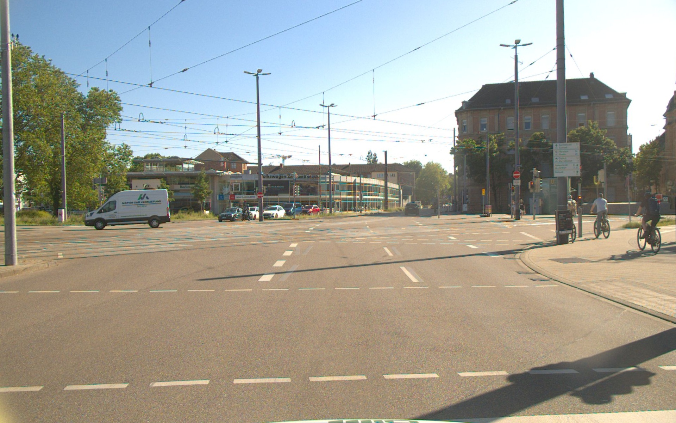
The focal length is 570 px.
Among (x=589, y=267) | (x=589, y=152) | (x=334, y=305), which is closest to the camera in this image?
(x=334, y=305)

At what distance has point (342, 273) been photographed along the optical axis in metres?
13.6

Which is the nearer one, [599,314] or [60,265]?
[599,314]

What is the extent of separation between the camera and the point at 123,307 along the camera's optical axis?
893cm

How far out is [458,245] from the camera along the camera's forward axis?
70.9 feet

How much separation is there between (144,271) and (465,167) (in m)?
65.3

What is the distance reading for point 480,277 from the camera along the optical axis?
12975mm

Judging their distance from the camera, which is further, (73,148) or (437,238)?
(73,148)

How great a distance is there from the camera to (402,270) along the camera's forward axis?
560 inches

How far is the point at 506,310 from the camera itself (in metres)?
8.63

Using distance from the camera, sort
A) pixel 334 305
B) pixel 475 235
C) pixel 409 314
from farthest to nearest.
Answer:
pixel 475 235, pixel 334 305, pixel 409 314

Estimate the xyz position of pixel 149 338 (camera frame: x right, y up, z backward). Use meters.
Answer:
(-2.31, -1.47, -6.74)

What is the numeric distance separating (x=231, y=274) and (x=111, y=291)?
10.9 ft

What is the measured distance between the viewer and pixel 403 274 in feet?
44.0

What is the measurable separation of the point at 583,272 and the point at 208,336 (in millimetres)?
9804

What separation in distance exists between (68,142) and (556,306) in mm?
66997

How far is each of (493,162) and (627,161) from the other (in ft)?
58.2

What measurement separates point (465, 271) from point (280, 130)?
21341 mm

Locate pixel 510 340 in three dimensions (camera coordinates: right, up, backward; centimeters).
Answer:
(198, -149, -675)

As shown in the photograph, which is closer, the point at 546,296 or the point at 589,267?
the point at 546,296

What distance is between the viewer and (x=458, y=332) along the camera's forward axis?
7.06 meters

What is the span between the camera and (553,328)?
742cm

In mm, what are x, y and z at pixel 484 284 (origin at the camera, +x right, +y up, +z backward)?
(2871, -1478, -11572)
